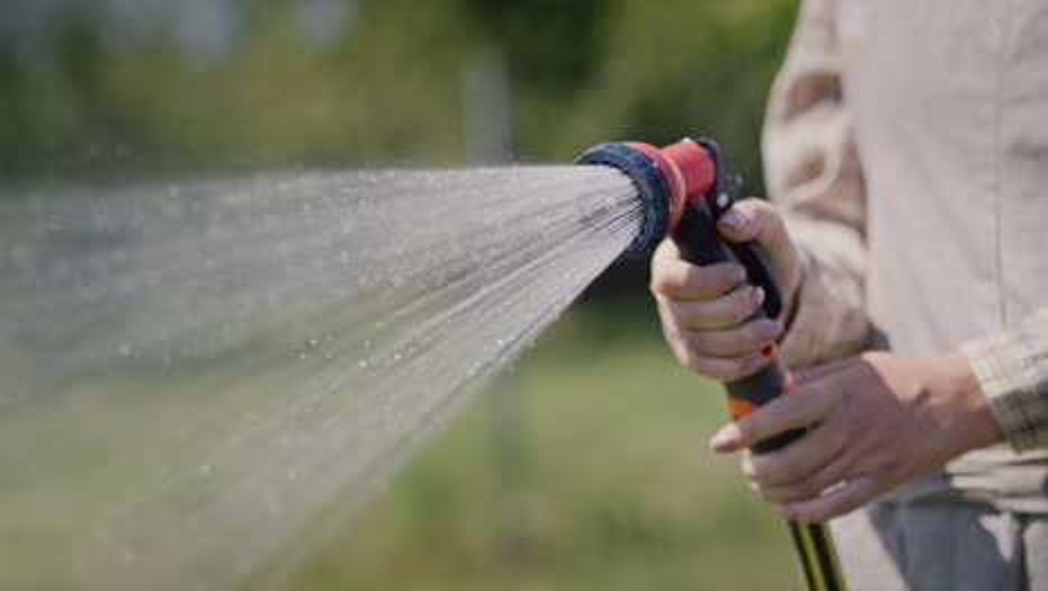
the spray nozzle at (668, 182) span across (centimeters): 7
distance from camera to the spray nozzle at (668, 182) (centimeters): 104
distance the black nozzle handle at (715, 251) to the spray nozzle at (668, 182) (centimeters): 8
the black nozzle handle at (715, 251) long side (centimeters): 17
